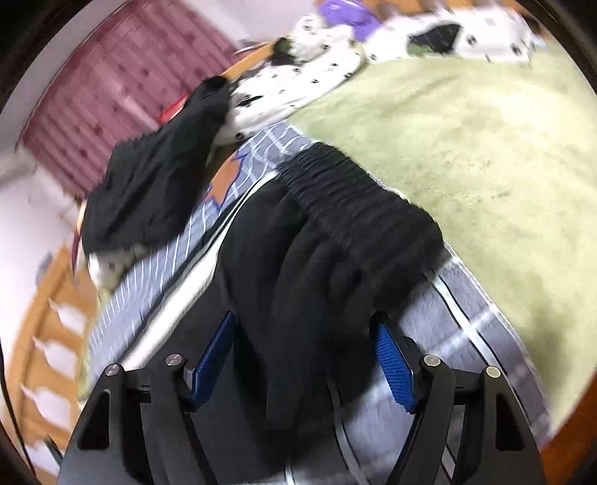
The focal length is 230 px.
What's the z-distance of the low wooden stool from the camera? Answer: I don't see the low wooden stool anywhere in the frame.
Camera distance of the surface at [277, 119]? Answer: About 520 mm.
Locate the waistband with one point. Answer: [358, 209]
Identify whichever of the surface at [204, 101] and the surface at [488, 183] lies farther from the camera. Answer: I think the surface at [204, 101].
